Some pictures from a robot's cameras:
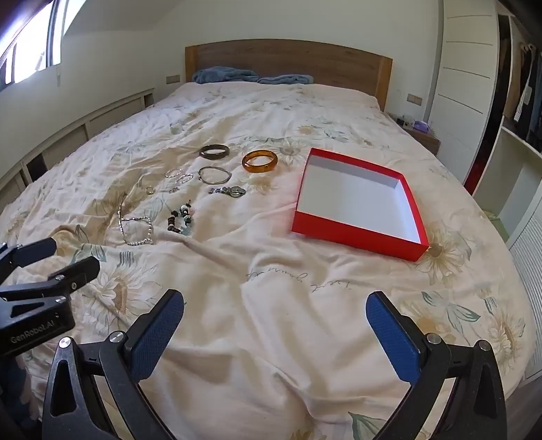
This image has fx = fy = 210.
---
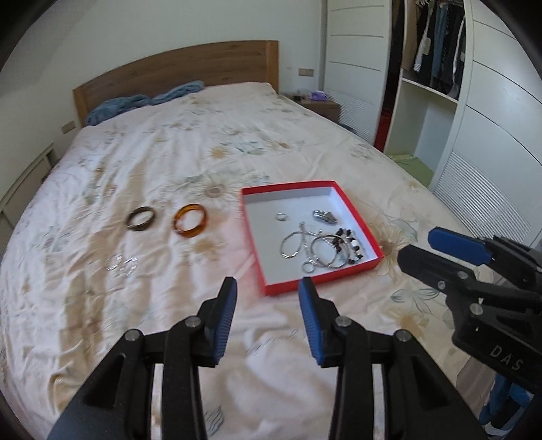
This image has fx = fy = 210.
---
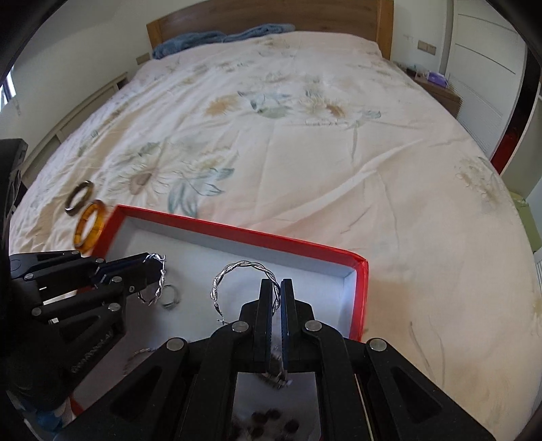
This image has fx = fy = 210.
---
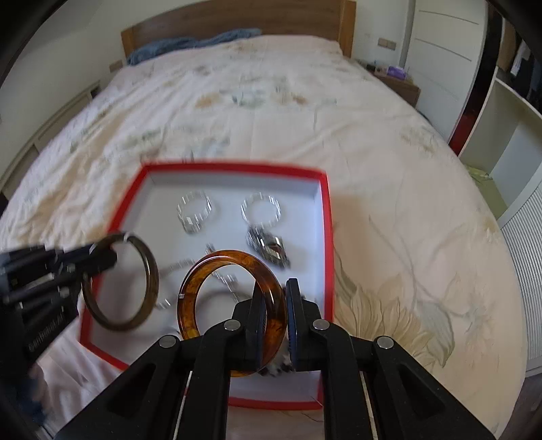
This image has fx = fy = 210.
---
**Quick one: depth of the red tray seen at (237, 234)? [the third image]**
132 millimeters

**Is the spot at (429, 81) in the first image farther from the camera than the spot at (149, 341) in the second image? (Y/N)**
Y

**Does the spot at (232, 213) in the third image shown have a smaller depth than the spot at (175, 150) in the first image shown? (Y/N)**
Y

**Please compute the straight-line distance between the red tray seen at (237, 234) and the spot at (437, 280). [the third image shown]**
157 millimeters

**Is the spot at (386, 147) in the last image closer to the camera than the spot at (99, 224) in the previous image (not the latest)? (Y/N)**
N

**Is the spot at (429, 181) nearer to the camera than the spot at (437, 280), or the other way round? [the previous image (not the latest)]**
the spot at (437, 280)

